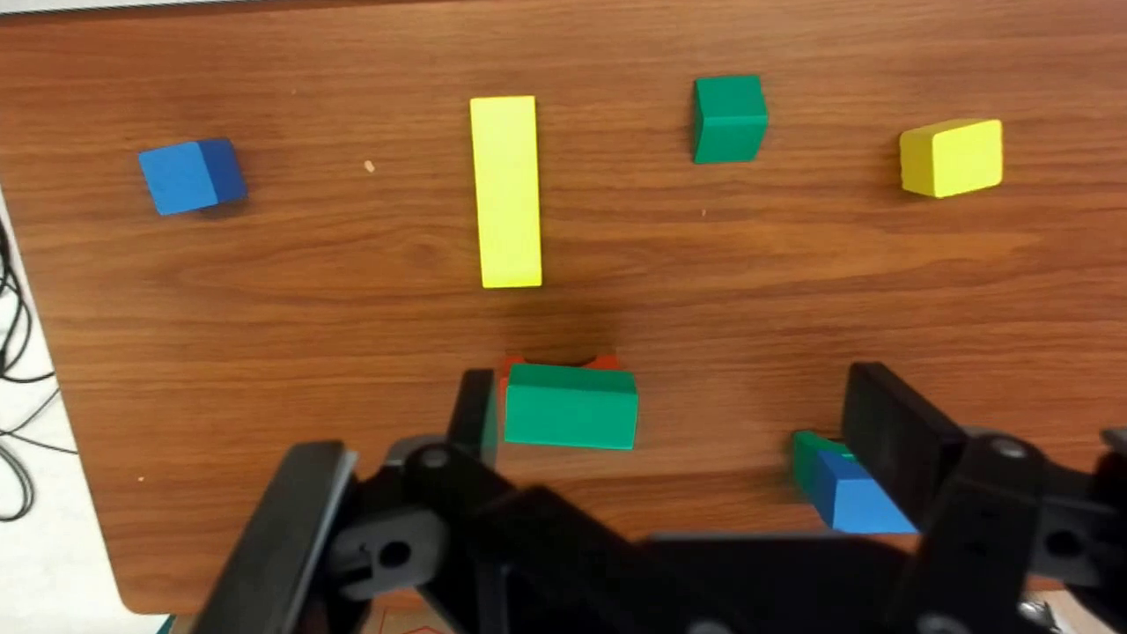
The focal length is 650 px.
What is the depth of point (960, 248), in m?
0.33
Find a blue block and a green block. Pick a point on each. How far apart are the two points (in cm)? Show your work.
Blue block: at (194, 177), depth ~ 29.5 cm
Green block: at (569, 403), depth ~ 29.4 cm
Gap in the image plane ~ 20.0 cm
Depth gap = 29.5 - 29.4 = 0.1 cm
Distance = sqrt(gap in the image plane**2 + depth gap**2) = sqrt(20.0**2 + 0.1**2) = 20.0 cm
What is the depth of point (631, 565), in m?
0.08
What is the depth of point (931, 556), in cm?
8.1
